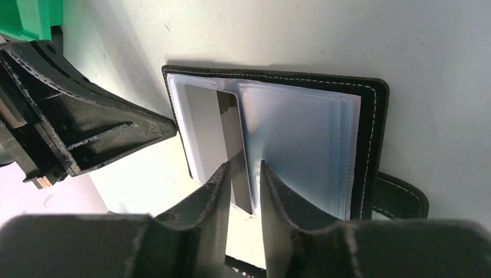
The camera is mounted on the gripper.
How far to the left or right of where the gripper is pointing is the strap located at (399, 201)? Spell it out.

Right: sixty-four millimetres

